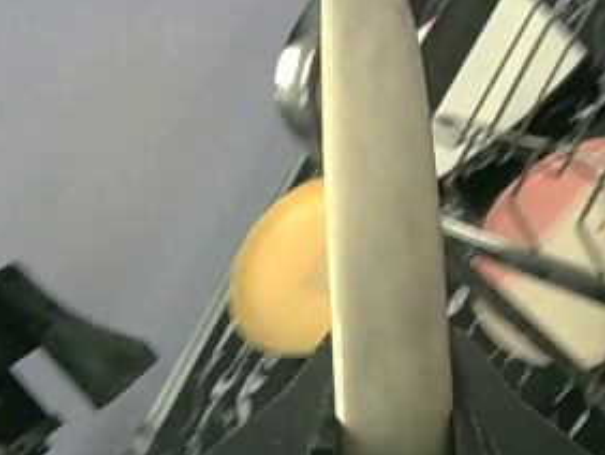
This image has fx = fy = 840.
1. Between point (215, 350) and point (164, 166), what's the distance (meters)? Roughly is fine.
About 0.22 meters, straight-line.
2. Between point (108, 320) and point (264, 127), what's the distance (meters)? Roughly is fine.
About 0.30 meters, straight-line.
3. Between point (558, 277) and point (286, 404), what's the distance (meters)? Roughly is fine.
About 0.21 meters, straight-line.
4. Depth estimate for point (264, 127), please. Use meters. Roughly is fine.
I'd estimate 1.05 meters.
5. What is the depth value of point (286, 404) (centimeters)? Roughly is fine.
I'd estimate 10 centimeters.
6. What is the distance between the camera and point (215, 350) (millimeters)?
Roughly 941 millimeters.
